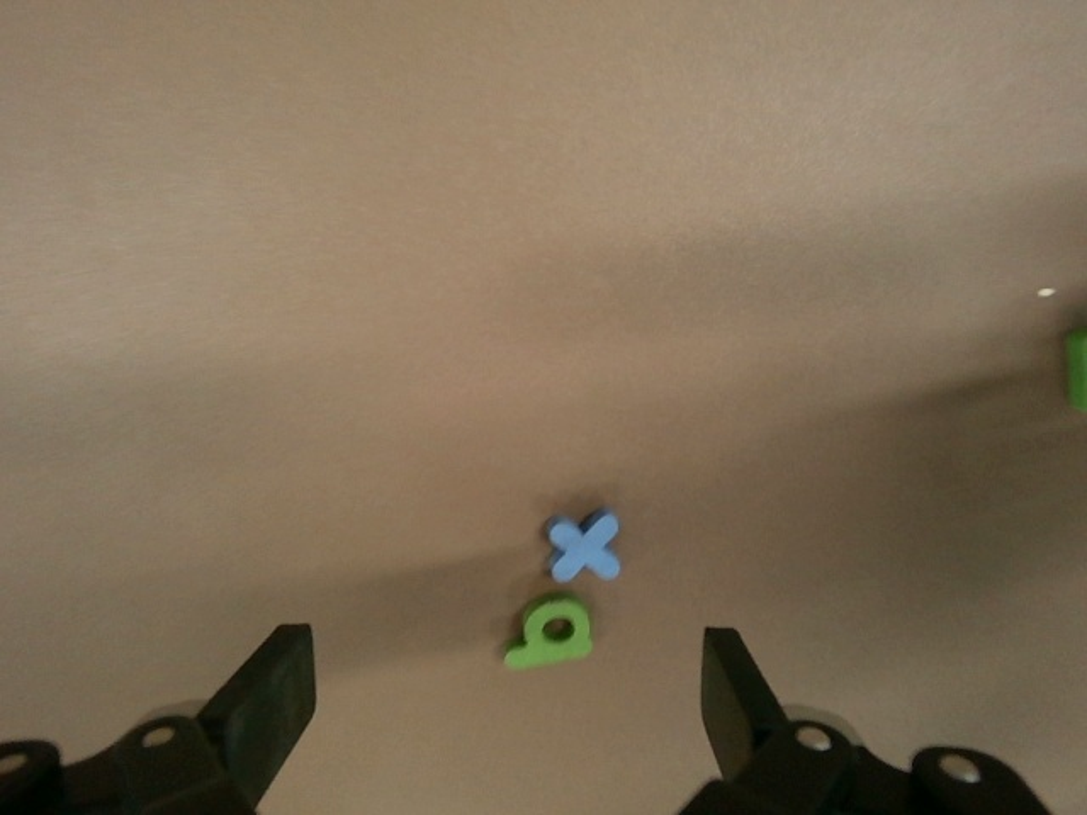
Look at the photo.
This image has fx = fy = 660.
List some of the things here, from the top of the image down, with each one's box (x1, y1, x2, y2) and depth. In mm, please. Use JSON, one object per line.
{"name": "blue letter x", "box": [547, 509, 620, 582], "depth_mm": 231}
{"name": "green block", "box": [504, 593, 593, 669], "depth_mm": 244}

